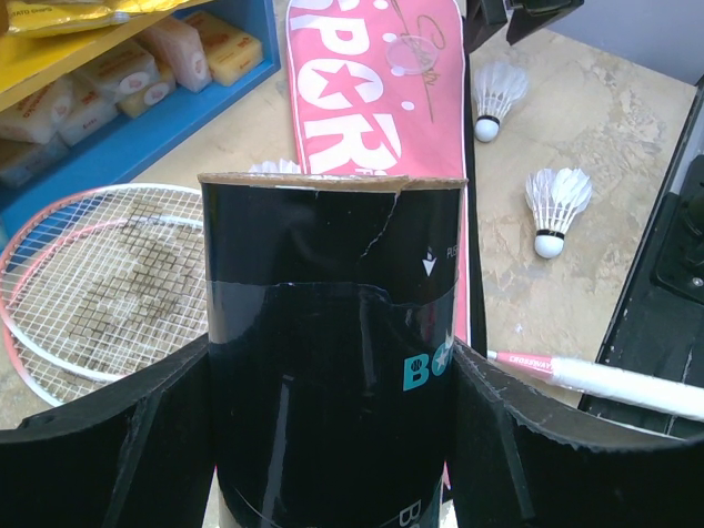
Measured from the camera, the spot at pixel <554, 209> is 16.3 inches away.
Seen from the camera, the spot at pixel <461, 418> lies at a depth of 4.1 inches.
Along the camera's viewing axis, the spot at pixel <532, 117> is 20.9 inches out.
Measured from the camera, the spot at pixel <183, 368> is 4.0 inches away.
Measured from the camera, the spot at pixel <136, 313> is 14.9 inches away.
The camera depth at the spot at pixel <630, 491> is 1.9 inches.
